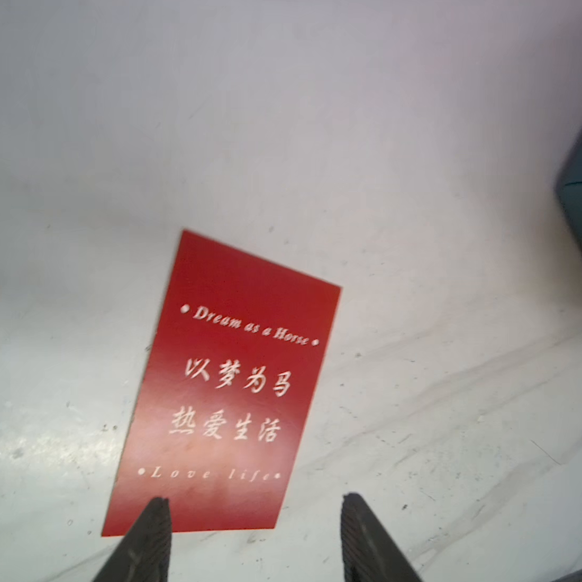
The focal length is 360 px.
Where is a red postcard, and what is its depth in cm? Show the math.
Location: (246, 316)
Edges: (189, 530), (262, 259)
Span in the image = sqrt((262 - 189)^2 + (530 - 259)^2) = 281 px
Physical span ≈ 13.8 cm
Distance = focal length * physical span / span in the image = 360 * 13.8 / 281 = 17.7 cm
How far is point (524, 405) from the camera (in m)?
0.328
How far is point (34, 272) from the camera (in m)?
0.135
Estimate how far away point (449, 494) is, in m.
0.298
